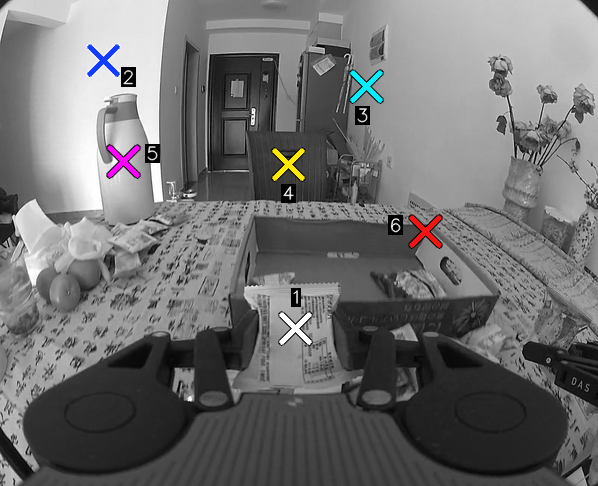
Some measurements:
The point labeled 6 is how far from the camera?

0.472 m

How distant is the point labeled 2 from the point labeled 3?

2.689 m

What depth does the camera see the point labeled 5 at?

0.519 m

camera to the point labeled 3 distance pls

2.302 m

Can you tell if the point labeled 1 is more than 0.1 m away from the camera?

yes

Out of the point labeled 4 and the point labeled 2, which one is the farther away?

the point labeled 2

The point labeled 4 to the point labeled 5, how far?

0.830 m

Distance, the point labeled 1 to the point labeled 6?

0.417 m

